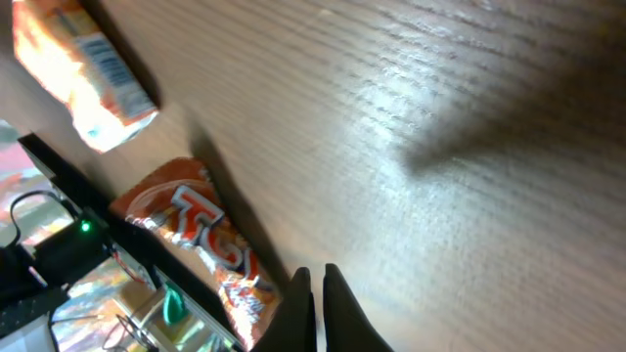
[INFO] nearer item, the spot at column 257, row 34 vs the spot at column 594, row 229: the spot at column 594, row 229
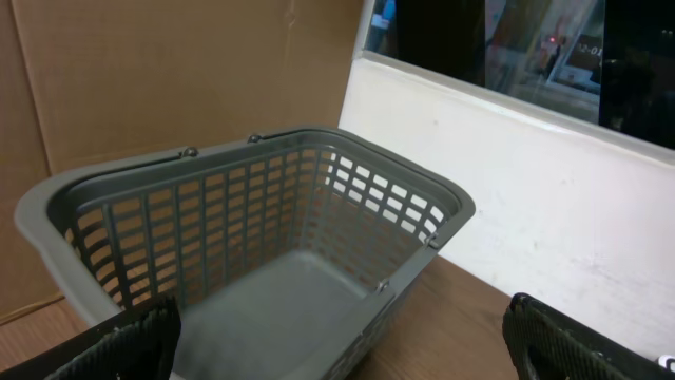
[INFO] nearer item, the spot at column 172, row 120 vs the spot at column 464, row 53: the spot at column 172, row 120
